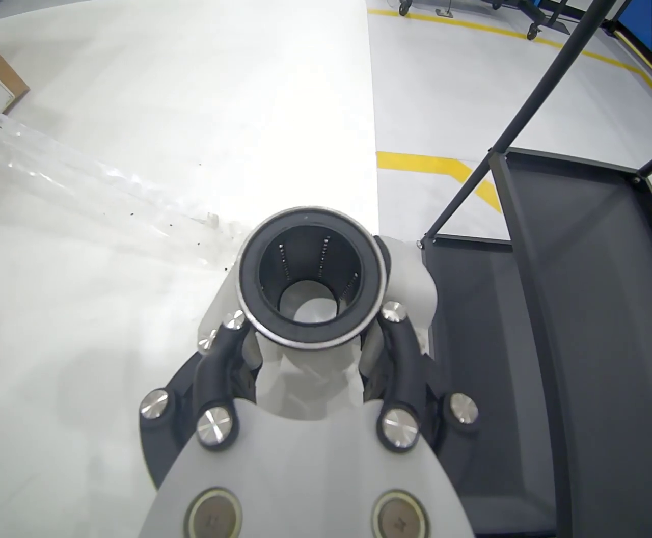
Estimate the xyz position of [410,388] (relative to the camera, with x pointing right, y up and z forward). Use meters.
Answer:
(0.025, -0.034, 0.063)

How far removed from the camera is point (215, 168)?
0.595 ft

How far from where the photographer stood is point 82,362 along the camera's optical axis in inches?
5.17

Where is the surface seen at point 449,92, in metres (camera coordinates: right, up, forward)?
(0.695, 0.885, 1.211)

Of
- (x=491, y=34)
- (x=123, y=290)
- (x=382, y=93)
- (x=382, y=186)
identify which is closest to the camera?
(x=123, y=290)

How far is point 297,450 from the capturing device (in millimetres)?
53

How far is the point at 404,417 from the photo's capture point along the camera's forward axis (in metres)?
0.055

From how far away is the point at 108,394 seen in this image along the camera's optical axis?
0.414 feet

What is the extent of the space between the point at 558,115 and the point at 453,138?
0.744m

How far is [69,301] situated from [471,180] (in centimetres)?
68.8

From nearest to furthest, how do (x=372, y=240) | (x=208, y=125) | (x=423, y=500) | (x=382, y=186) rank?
1. (x=423, y=500)
2. (x=372, y=240)
3. (x=208, y=125)
4. (x=382, y=186)

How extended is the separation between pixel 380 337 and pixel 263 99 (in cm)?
22.2

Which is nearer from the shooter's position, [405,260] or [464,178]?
[405,260]

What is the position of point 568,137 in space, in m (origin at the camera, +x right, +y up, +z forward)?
(1.293, 0.635, 1.120)

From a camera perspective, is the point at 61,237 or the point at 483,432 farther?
the point at 483,432

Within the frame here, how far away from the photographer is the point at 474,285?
74.3 centimetres

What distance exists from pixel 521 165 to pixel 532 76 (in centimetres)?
154.1

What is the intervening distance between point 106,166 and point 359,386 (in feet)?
0.787

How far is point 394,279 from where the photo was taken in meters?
0.097

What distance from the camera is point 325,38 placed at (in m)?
0.247

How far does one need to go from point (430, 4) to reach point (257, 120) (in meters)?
2.505

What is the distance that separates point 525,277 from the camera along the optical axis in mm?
377

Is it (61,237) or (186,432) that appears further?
(61,237)
